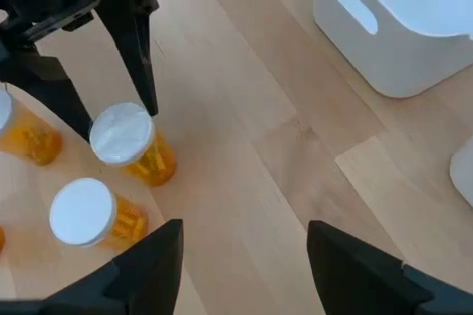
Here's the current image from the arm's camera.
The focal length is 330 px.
How wide do my fingers need to spread to hold the white cap located at x=123, y=125? The estimated width of the white cap located at x=123, y=125 is 1.7 inches.
What is the depth value of the white cap located at x=123, y=125? Measured from the camera, the white cap located at x=123, y=125 is 8.8 inches away.
